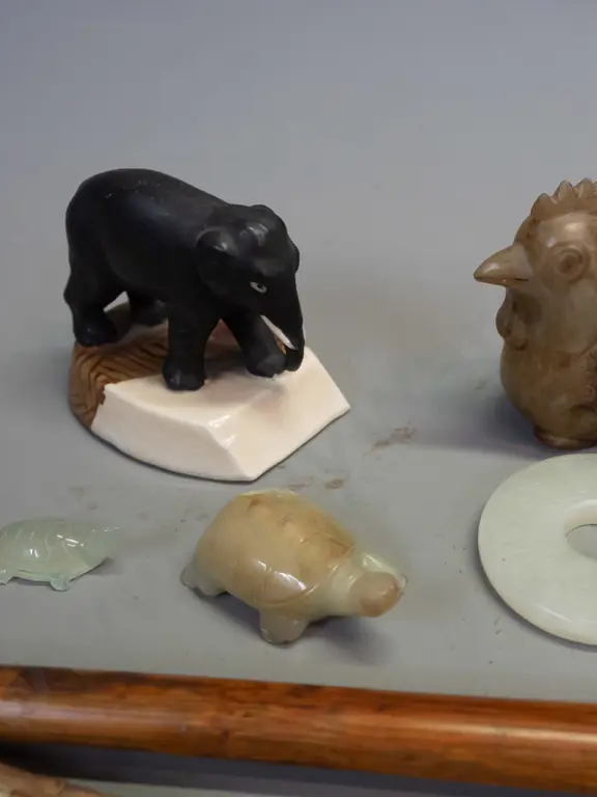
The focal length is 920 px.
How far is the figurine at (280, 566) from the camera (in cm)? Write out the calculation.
Opposite edges: (222, 507), (380, 616)
True size ≈ 5.1 cm
Size in pixels = √((380 - 222)² + (616 - 507)²) = 192 px
Distance = focal length · true size / size in pixels = 920 · 5.1 / 192 = 24.4 cm
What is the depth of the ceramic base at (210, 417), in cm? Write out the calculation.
Opposite edges: (72, 350), (348, 409)
True size ≈ 11.5 cm
Size in pixels = √((348 - 72)² + (409 - 350)²) = 282 px
Distance = focal length · true size / size in pixels = 920 · 11.5 / 282 = 37.5 cm
